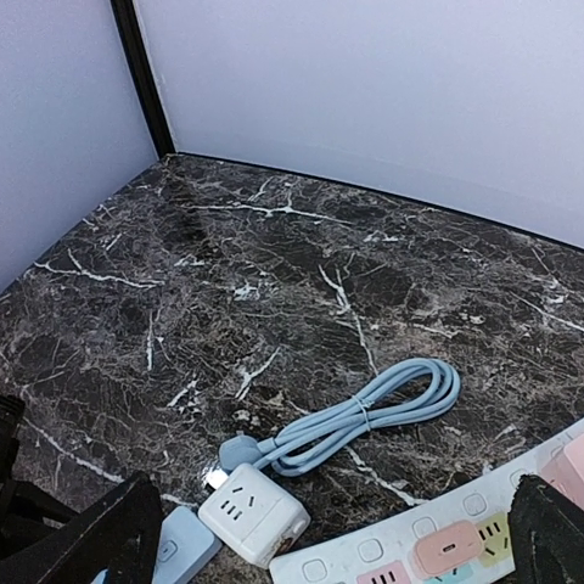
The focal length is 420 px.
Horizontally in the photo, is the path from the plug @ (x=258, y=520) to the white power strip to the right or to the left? Right.
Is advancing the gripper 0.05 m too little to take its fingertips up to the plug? Yes.
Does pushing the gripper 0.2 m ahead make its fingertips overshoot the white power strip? Yes.
